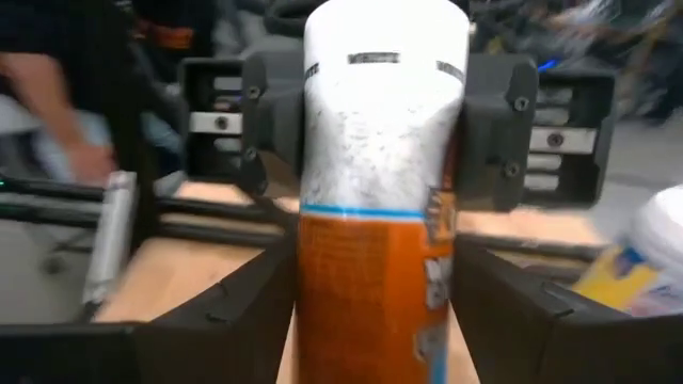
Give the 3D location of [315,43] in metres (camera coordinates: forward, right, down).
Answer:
(0.096, -0.006, -0.042)

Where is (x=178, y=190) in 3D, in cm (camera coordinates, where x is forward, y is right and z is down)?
(55.0, -25.5, -0.5)

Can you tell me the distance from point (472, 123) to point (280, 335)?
7.2 centimetres

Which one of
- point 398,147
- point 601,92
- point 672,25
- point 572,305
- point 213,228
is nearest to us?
point 572,305

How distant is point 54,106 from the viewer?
3.000 feet

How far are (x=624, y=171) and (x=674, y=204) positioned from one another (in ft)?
10.741

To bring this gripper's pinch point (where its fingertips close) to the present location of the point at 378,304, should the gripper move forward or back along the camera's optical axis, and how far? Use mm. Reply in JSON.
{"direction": "back", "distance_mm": 26}

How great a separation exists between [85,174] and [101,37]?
33.75 inches

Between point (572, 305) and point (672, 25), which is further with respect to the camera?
point (672, 25)

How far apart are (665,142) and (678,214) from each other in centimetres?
442.7

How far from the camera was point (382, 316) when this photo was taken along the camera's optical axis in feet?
0.272

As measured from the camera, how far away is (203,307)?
0.206 ft

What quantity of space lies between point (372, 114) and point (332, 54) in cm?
2.0

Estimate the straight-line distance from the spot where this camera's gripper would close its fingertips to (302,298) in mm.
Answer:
27

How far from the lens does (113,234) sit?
41.1cm

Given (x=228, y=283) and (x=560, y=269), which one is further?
(x=560, y=269)

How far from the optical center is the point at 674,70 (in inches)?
143.27

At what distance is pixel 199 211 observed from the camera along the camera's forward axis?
51.7 cm

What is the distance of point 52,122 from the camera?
92.9 centimetres

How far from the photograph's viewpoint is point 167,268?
0.446 meters

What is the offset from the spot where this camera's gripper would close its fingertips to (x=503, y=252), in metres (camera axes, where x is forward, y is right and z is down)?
(0.442, 0.253, 0.075)

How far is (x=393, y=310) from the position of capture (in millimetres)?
83

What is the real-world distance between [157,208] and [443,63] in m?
0.467

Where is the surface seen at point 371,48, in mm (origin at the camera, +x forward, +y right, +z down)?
(86, 8, -36)

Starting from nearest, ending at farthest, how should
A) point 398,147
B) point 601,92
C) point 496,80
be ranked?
point 398,147
point 496,80
point 601,92

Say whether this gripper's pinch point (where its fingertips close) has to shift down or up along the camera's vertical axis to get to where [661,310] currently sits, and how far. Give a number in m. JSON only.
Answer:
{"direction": "down", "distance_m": 0.102}

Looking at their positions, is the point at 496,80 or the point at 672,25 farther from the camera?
the point at 672,25
